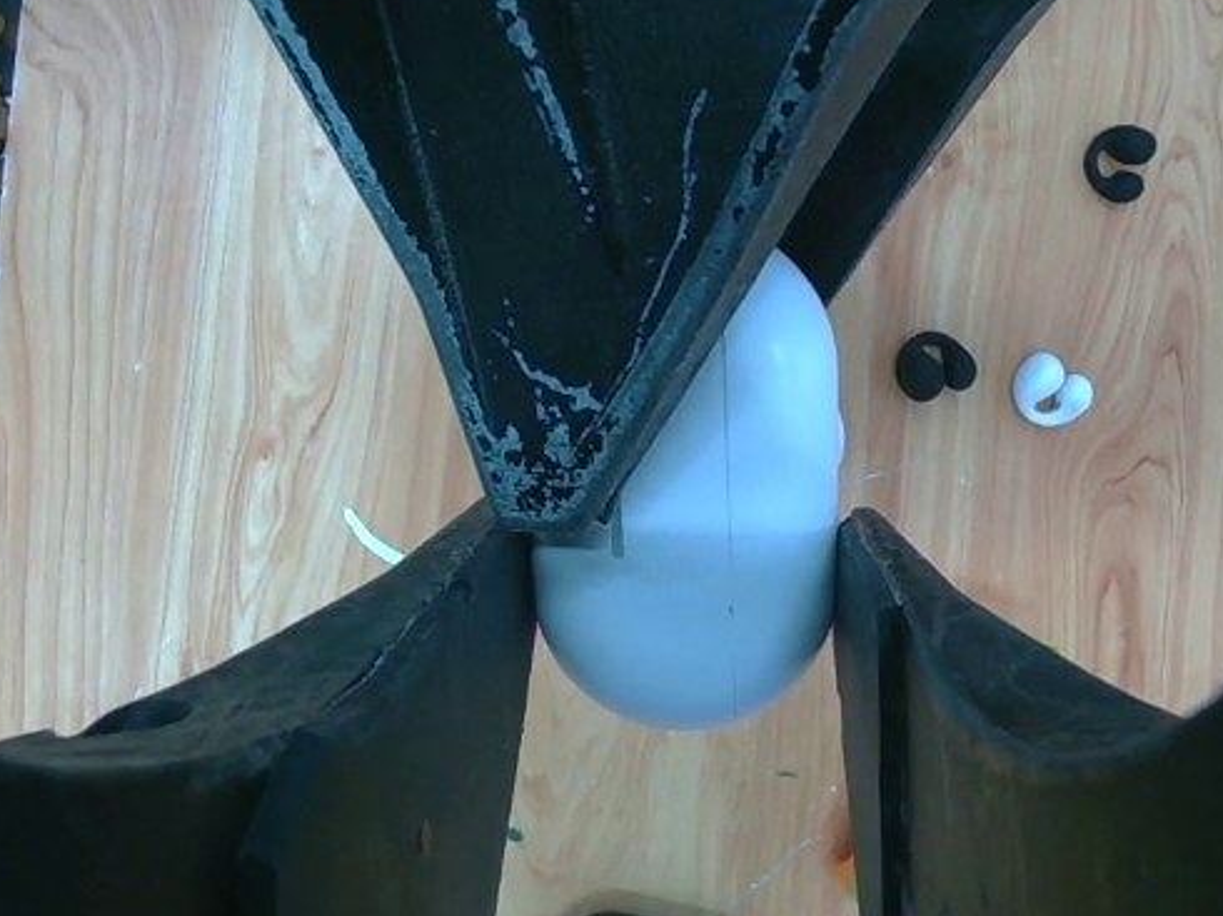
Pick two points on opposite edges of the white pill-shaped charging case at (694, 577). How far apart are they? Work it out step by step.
True size ≈ 4.8 cm
Opposite edges: (594, 701), (838, 400)
Size in the image = √((838 − 594)² + (701 − 400)²) = 387 px
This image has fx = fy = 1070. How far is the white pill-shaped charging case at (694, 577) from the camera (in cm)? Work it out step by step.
Distance from the camera = focal length × true size / size in the image = 1070 × 4.8 / 387 = 13.3 cm
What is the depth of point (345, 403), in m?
0.31
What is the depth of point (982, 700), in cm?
7.8
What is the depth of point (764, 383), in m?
0.12
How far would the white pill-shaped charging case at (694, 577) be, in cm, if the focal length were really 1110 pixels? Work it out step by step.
Distance from the camera = focal length × true size / size in the image = 1110 × 4.8 / 387 = 13.8 cm
